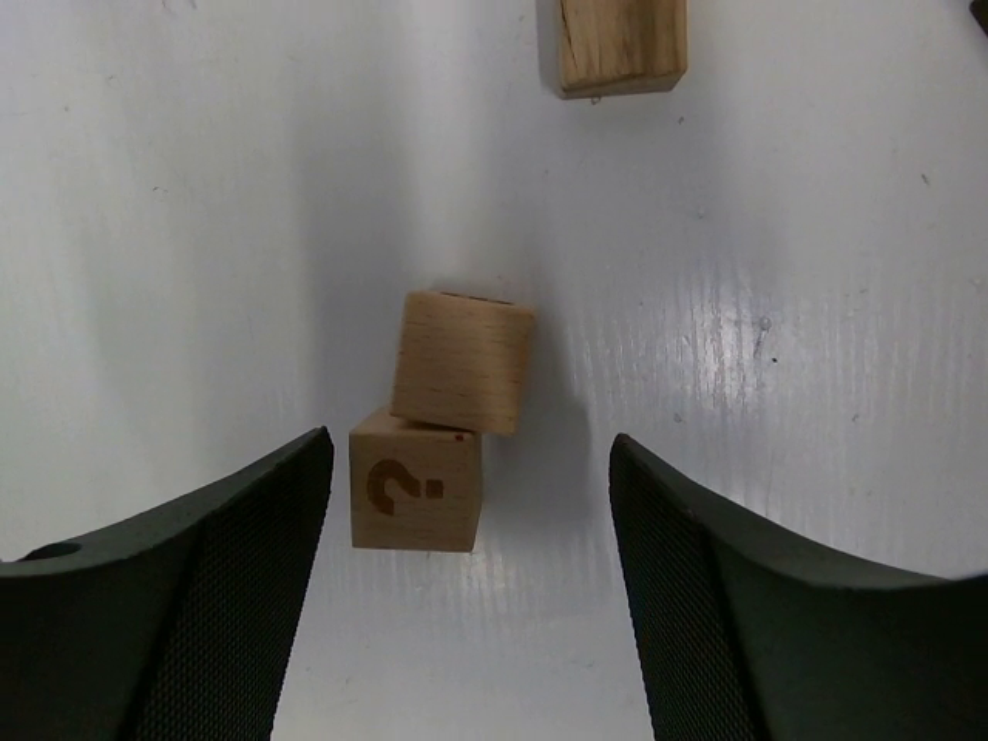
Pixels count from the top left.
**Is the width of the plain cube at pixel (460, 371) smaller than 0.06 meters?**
yes

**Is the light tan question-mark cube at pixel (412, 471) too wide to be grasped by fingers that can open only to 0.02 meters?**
yes

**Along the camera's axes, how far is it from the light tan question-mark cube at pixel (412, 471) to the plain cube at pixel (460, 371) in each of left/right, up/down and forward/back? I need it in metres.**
right by 0.011 meters, up by 0.024 meters, back by 0.002 meters

